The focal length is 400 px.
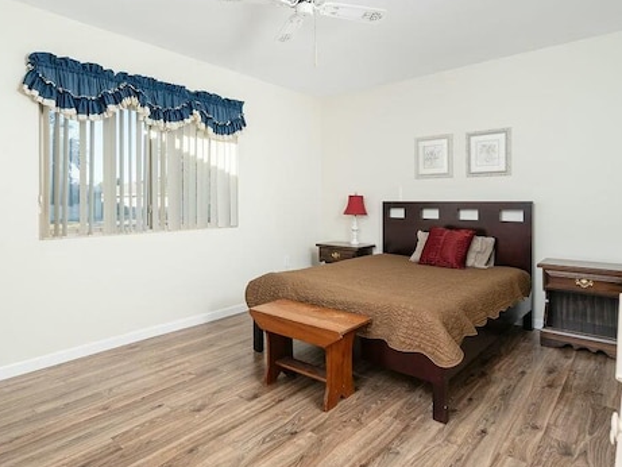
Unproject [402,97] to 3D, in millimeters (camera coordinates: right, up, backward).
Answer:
(1017, 1525, -4574)

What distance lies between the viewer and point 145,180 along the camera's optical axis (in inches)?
132

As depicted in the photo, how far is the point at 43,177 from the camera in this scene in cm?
274

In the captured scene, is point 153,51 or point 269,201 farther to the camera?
point 269,201

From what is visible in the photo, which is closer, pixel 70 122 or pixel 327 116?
pixel 70 122

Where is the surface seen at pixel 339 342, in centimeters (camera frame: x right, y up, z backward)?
(15, -61, -228)

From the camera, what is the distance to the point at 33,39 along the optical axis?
266cm

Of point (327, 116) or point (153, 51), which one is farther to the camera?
point (327, 116)

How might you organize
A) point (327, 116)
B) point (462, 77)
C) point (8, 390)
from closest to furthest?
point (8, 390) < point (462, 77) < point (327, 116)

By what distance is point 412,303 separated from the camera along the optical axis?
2.36m

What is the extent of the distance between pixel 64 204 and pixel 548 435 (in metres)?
3.35

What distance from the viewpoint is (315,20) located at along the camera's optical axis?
9.93 ft

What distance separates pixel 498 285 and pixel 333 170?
2.75 m

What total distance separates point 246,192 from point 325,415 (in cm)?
268

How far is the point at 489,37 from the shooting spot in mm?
3416

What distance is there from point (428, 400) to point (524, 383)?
2.33 feet

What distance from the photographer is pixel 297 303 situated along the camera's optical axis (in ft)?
9.15

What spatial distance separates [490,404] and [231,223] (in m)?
2.83

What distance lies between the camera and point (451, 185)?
4.29 metres

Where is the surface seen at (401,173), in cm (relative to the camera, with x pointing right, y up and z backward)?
(101, 68, -463)

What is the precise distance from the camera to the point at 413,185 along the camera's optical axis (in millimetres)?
4541

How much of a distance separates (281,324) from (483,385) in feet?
4.45

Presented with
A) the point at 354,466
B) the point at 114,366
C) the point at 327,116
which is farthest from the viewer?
the point at 327,116
